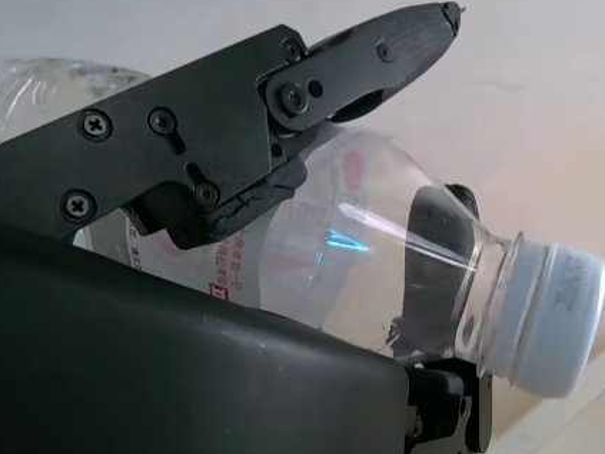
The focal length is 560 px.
the spot at pixel column 119, row 25 distance to camera = 29.0 cm
the spot at pixel column 444, row 129 camera distance = 50.1 cm
distance between the spot at pixel column 115, row 20 and the spot at pixel column 263, row 3 = 8.4 cm
camera range to the spot at pixel column 120, row 6 = 28.4 cm
direct distance the spot at pixel column 119, row 25–the spot at pixel column 444, row 129 = 30.5 cm
